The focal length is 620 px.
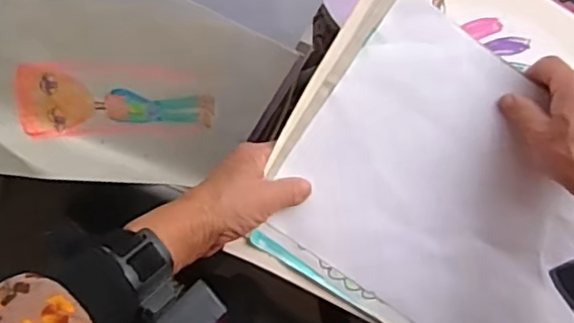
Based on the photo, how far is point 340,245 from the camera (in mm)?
534

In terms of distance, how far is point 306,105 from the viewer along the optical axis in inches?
19.76

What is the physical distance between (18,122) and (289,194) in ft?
1.082

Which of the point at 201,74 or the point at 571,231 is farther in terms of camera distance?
the point at 201,74

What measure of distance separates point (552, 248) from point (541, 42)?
0.590 ft

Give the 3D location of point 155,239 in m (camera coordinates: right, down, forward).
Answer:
(-0.089, 0.052, 0.416)

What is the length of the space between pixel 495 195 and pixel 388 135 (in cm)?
11.3

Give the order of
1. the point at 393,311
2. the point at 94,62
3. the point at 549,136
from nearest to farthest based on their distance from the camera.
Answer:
the point at 549,136, the point at 393,311, the point at 94,62

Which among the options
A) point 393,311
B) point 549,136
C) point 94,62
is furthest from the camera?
point 94,62

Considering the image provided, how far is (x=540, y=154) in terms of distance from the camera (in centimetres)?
49.9

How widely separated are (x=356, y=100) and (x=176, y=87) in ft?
0.693

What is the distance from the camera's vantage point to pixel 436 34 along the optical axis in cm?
52.4

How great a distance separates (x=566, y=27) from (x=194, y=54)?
1.132 ft

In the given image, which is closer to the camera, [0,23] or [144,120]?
[0,23]

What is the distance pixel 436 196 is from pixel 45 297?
13.07 inches

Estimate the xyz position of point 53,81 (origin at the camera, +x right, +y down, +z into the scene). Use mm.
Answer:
(-241, -83, 624)

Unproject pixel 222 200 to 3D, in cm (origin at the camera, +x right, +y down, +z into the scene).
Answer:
(-4.7, 2.8, 44.9)

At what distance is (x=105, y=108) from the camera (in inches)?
25.52

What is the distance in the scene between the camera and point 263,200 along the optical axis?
18.40 inches

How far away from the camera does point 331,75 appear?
0.505 metres

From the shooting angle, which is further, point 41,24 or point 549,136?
point 41,24

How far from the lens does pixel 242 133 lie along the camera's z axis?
657mm

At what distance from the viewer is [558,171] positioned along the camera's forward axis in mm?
483
